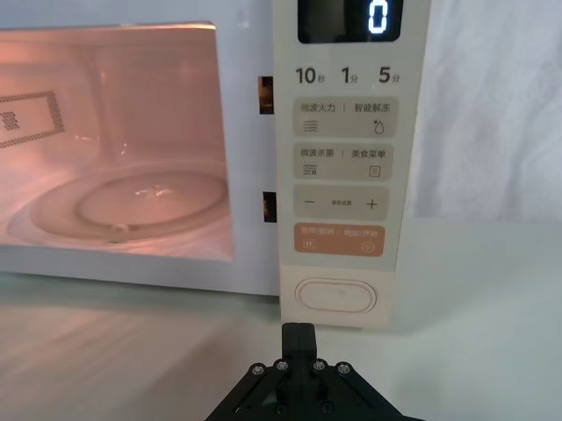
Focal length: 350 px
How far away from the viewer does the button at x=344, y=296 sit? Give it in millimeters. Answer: It's about 245 millimeters away.
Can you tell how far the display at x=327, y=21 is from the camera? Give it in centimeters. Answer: Close to 17.7 centimeters.
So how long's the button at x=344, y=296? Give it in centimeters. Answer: It's 5.6 centimeters long.
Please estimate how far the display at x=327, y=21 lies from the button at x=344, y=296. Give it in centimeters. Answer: Straight line: 17.3 centimeters.
